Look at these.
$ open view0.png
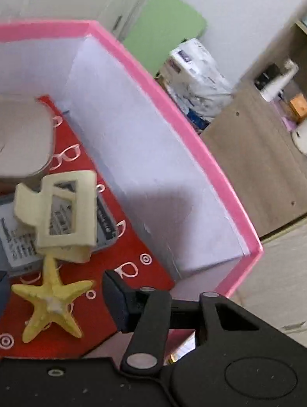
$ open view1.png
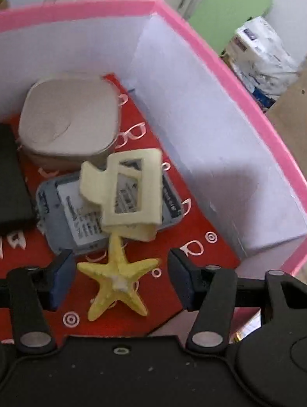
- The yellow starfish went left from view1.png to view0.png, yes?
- Yes.
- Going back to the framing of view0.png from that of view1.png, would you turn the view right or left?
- Right.
